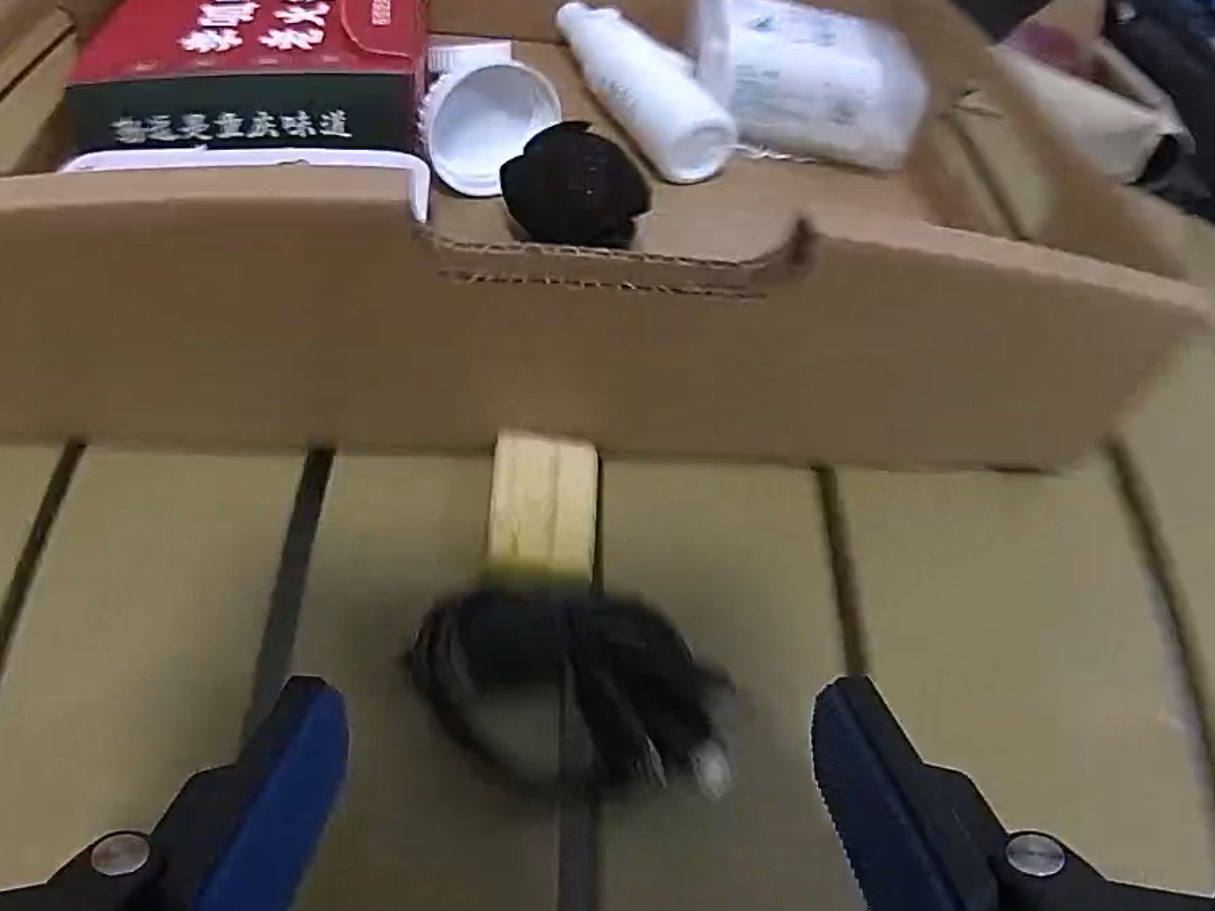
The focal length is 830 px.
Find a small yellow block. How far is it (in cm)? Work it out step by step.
Position in the image: (543, 512)
Edges: (490, 501), (596, 510)
Size in the image = sqrt((596 - 490)^2 + (510 - 501)^2) = 106 px
True size: about 2.1 cm
Distance = focal length * true size / size in the image = 830 * 2.1 / 106 = 16.4 cm
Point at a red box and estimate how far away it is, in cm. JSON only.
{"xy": [220, 49], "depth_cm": 20.6}
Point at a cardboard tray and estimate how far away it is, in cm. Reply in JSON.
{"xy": [790, 311], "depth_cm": 15.2}
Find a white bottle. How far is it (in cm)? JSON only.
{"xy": [648, 85], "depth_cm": 24.5}
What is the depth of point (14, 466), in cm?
15.8
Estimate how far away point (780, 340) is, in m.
0.159
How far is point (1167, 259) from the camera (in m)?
0.173
